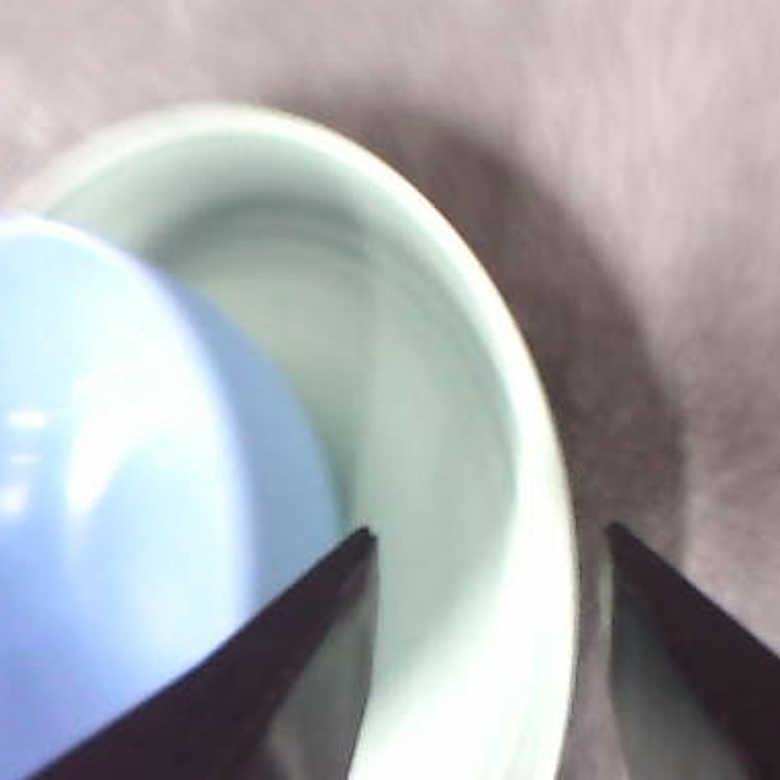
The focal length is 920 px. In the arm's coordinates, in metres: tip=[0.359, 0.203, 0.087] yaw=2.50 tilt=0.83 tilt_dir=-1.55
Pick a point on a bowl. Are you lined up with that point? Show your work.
Bowl: pixel (41, 503)
Going straight down, the gripper lands at: (659, 563)
Offset right in the image: about -0.143 m
Offset up in the image: about 0.013 m
Image right, in the arm's axes = (cos(yaw), sin(yaw)) = (cos(2.50), sin(2.50)) = (-0.801, 0.598)
Image up, in the arm's axes = (-sin(yaw), cos(yaw)) = (-0.598, -0.801)
Move = offset right * image right + offset up * image up = -0.143 * (-0.801, 0.598) + 0.013 * (-0.598, -0.801) = (0.107, -0.096) m
Target = tip + move = (0.359, 0.203) + (0.107, -0.096) = (0.466, 0.107) m
Distance to move = sqrt(0.107^2 + (-0.096)^2) = 0.144 m
Lined up (within 0.02 m)? 0.144 >= 0.02, so no
